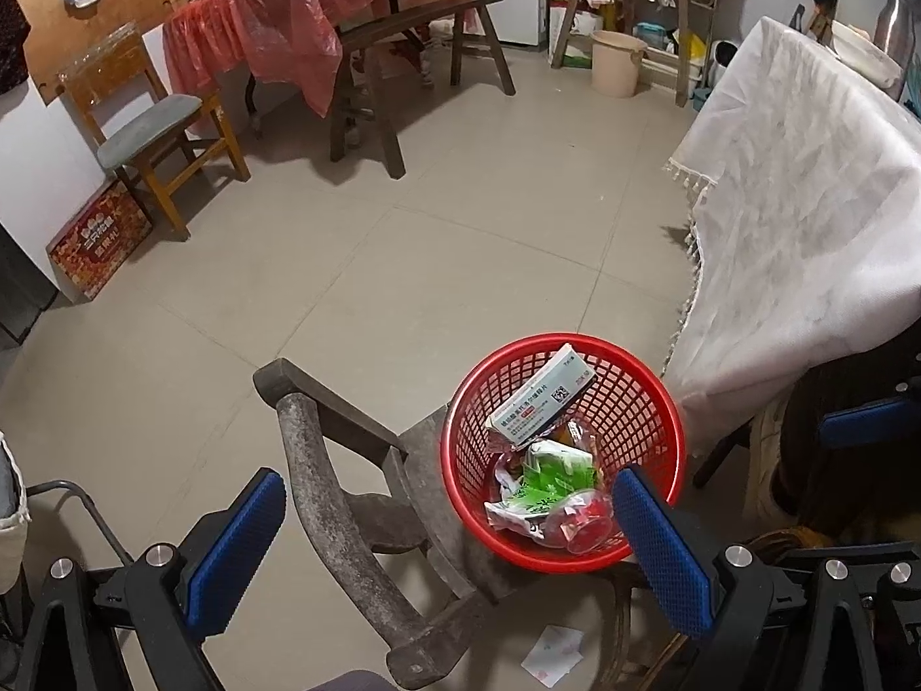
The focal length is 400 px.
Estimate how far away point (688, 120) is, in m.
1.39
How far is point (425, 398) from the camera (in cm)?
80.8
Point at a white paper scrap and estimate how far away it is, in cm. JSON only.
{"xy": [552, 653], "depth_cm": 54.0}
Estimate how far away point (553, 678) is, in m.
0.52
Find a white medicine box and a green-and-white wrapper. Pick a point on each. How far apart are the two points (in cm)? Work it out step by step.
White medicine box: pixel (540, 404), depth ~ 36.4 cm
Green-and-white wrapper: pixel (547, 475), depth ~ 36.5 cm
Gap across the image ~ 7.0 cm
Depth gap = 36.5 - 36.4 = 0.1 cm
Straight-line distance = sqrt(gap across the image**2 + depth gap**2) = sqrt(7.0**2 + 0.1**2) = 7.0 cm
